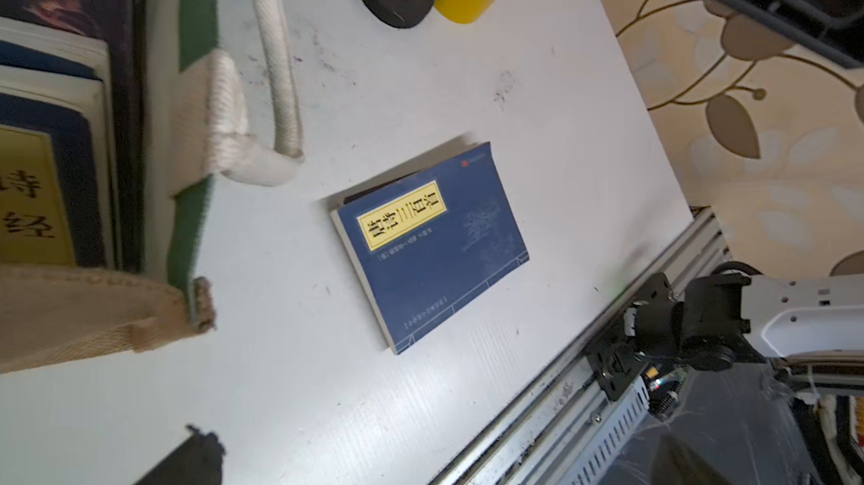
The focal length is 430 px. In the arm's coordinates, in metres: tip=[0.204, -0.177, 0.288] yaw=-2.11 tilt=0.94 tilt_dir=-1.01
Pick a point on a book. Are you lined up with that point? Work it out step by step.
Book: at (431, 237)
Spot straight below the gripper: (235, 399)
Offset right in the picture ≈ 0.145 m
Offset up in the picture ≈ 0.129 m
Picture right, in the arm's axes = (cos(yaw), sin(yaw)) = (cos(-2.11), sin(-2.11)) = (-0.513, -0.858)
Picture up, in the arm's axes = (-sin(yaw), cos(yaw)) = (0.858, -0.513)
Move = offset right × picture right + offset up × picture up = 0.145 × (-0.513, -0.858) + 0.129 × (0.858, -0.513) = (0.036, -0.191) m
New position = tip + move = (0.204, -0.177) + (0.036, -0.191) = (0.240, -0.368) m
Distance to move = √(0.036² + (-0.191)²) = 0.194 m
Lined up (within 0.02 m)? 0.194 ≥ 0.02, so no
